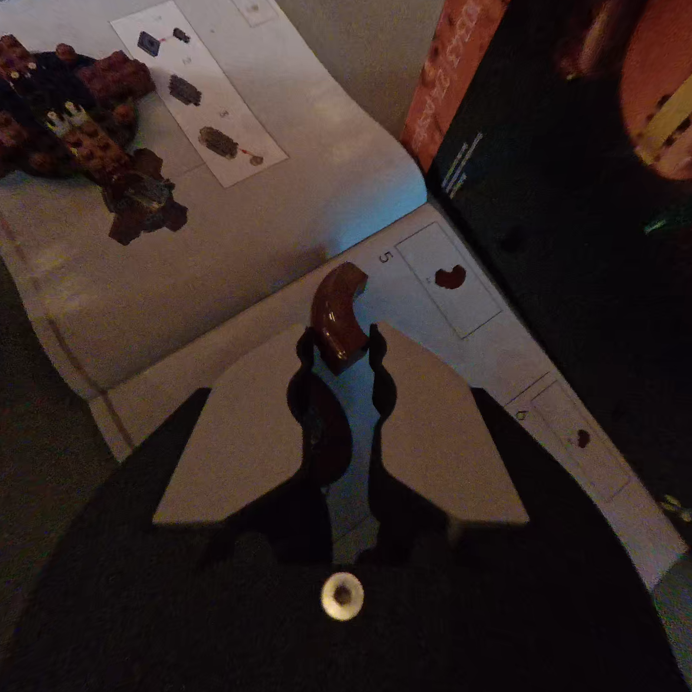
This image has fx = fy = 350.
Depth reading at the spot at (262, 357)? (Unit: m)
=> 0.105
In this picture, how far from the camera is the spot at (455, 481)? (Unit: m)
=> 0.069
Say the depth of the spot at (347, 444). (Unit: m)
=> 0.146
how far away is the spot at (154, 546) from the camera in this shot
(Unit: m)
=> 0.058
Depth to the spot at (336, 289), please. (Unit: m)
=> 0.139
